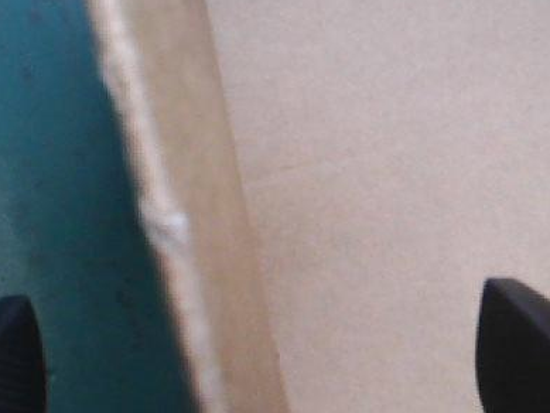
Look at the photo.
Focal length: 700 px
If you measured straight from the surface at (67,248) to the surface at (434,393) with a ruler, what would you get, in inches? Approximately 4.0 inches.
Say the depth of the surface at (434,393). [inches] Approximately 7.5 inches.
What's the range from the camera to the surface at (24,321), in inches? Approximately 4.3 inches.
Tell me the distance from the camera to the surface at (533,270). [inches] Approximately 7.1 inches.
Checking: how far is the surface at (67,248) from my camera right now, in inches? Approximately 6.7 inches.
the depth at the surface at (516,225), in inches? Approximately 7.0 inches.
I want to know how far the surface at (516,225) is from the surface at (345,361). [inches] Approximately 2.2 inches.
Guess how far the surface at (345,361) is from the lens. [inches] Approximately 7.2 inches.
